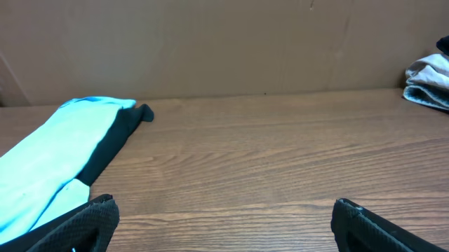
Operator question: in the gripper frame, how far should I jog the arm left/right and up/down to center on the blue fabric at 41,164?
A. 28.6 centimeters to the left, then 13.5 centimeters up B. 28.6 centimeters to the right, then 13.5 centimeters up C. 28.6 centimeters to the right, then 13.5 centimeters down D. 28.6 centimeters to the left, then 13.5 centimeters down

D.

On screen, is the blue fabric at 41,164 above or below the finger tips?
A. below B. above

B.

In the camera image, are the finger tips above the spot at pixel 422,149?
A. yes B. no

B.

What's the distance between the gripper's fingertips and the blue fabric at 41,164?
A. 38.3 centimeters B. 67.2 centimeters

A.

